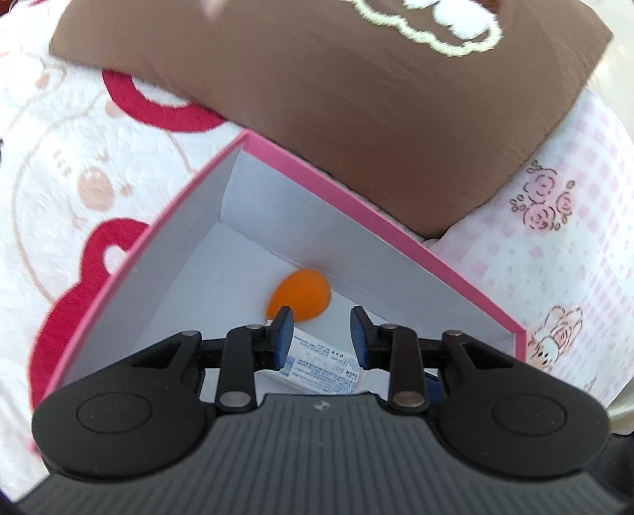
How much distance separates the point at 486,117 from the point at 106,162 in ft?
1.152

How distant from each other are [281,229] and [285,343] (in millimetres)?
125

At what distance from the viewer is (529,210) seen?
0.835ft

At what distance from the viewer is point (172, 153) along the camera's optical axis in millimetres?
253

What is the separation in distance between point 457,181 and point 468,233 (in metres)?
0.056

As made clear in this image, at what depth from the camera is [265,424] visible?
51 mm

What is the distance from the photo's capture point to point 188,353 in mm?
77

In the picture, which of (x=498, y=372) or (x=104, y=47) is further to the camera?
(x=104, y=47)

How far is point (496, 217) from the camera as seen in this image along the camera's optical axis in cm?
27.6

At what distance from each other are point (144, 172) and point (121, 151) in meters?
0.037

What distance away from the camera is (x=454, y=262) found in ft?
0.927

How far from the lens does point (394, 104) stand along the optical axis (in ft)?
0.773

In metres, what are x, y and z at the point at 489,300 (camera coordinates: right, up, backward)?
(0.131, -0.041, -0.200)

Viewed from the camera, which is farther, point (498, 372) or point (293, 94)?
point (293, 94)

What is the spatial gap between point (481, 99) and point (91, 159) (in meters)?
0.360

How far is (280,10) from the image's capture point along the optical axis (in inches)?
7.79

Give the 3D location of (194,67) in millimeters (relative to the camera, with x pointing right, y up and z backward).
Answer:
(-130, 186, -246)

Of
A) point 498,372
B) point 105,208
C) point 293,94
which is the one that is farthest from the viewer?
point 293,94

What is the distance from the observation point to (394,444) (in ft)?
0.149

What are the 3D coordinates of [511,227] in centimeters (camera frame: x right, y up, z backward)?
(20.0, 2.0, -26.4)

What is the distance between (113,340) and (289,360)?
121 millimetres

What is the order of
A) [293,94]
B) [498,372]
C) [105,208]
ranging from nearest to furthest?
[498,372] → [105,208] → [293,94]

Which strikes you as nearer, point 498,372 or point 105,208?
point 498,372
